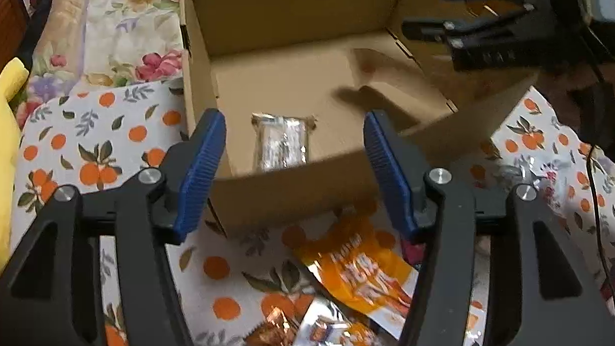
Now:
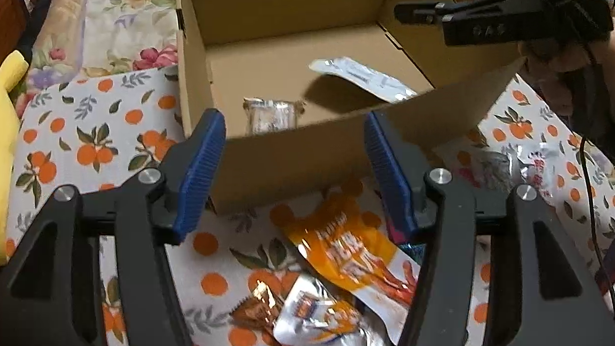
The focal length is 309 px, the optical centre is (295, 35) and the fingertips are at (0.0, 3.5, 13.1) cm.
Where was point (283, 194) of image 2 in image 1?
[295, 216]
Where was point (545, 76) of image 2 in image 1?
[556, 90]
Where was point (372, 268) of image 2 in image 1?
[387, 289]
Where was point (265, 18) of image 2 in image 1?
[271, 27]
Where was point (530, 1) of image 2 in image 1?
[542, 25]
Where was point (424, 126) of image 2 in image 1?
[438, 139]
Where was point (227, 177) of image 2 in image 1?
[237, 198]
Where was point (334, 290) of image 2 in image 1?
[348, 312]
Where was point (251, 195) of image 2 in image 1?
[264, 220]
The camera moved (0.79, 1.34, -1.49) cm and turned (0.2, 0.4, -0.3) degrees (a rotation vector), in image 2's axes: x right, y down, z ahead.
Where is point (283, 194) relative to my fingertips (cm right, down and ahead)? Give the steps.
Same point in image 1: (295, 216)
Lens distortion: too large to triangulate
Estimated depth: about 22.0 cm
Right of the camera: about -1.0 cm
Down from the camera: about 12.5 cm
Offset = (right, down, depth) - fingertips = (-1.0, 12.5, 22.0) - (0.0, 3.5, 13.1) = (-1.0, 9.0, 8.9) cm
Would closing now pinch that exact spot? no
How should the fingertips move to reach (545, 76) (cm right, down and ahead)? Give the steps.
Same point in image 1: (556, 90)
Lens distortion: too large to triangulate
Estimated depth: about 17.7 cm
Right of the camera: about 19.2 cm
Down from the camera: about 3.1 cm
Offset = (right, down, depth) - fingertips = (19.2, 3.1, 17.7) - (0.0, 3.5, 13.1) = (19.2, -0.4, 4.6) cm
Would closing now pinch that exact spot? no
